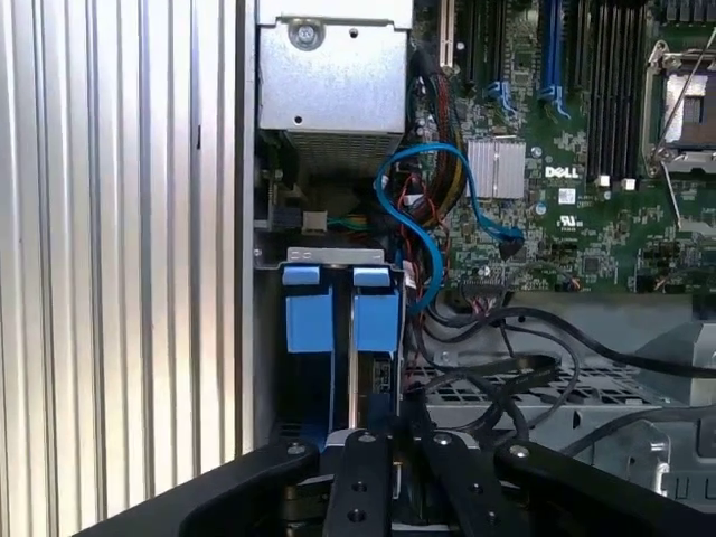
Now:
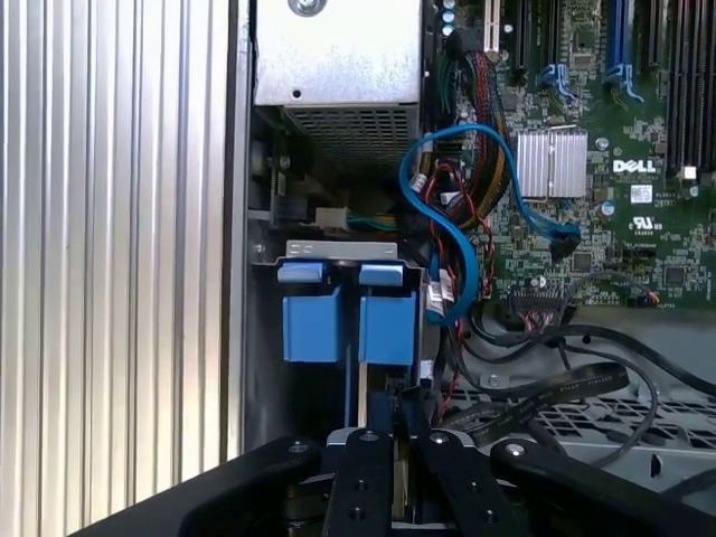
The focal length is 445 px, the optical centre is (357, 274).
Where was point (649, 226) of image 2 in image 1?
[572, 223]
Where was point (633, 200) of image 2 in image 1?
[561, 201]
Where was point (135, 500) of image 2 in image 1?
[110, 486]
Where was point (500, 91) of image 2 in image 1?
[455, 104]
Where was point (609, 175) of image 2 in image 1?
[541, 179]
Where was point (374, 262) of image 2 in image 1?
[364, 266]
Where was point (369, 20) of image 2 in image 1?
[362, 58]
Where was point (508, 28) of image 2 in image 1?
[460, 46]
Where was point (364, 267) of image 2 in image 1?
[356, 271]
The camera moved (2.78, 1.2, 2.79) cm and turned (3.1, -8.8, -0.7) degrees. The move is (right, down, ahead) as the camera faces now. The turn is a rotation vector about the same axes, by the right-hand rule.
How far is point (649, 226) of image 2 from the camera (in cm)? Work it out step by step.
Match in image 1: (572, 223)
Lens distortion: small
Corrected for the turn = (572, 223) rotated by (-3.1, 8.8, 0.7) degrees = (663, 247)
Parallax in y = 247 - 226 = 21 px
Pixels from centre = 247 - 274 = -27 px
Depth = (focal length × move down - pixels from centre × move ahead) / parallax = (445 × 1.2 - (-27) × 2.79) / 21 = (534 - (-75.33)) / 21 = 609.33 / 21 = 29.0 cm
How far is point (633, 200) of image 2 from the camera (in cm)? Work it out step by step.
Match in image 1: (561, 201)
Lens distortion: small
Corrected for the turn = (561, 201) rotated by (-3.1, 8.8, 0.7) degrees = (650, 223)
Parallax in y = 223 - 200 = 23 px
Pixels from centre = 223 - 274 = -51 px
Depth = (focal length × move down - pixels from centre × move ahead) / parallax = (445 × 1.2 - (-51) × 2.79) / 23 = (534 - (-142.29)) / 23 = 676.29 / 23 = 29.4 cm
